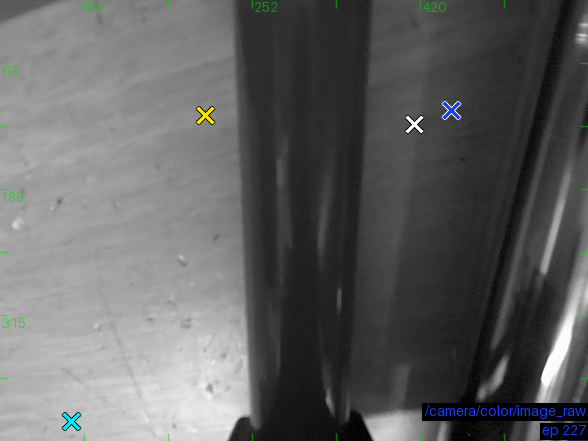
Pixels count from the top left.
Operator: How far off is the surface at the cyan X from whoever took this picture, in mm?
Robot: 108
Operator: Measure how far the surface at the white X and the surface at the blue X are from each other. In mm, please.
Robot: 7
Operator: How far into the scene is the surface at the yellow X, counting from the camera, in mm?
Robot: 79
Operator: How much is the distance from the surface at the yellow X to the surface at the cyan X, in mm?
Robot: 95
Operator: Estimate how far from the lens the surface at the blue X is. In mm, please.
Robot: 75
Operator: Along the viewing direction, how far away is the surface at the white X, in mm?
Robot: 76
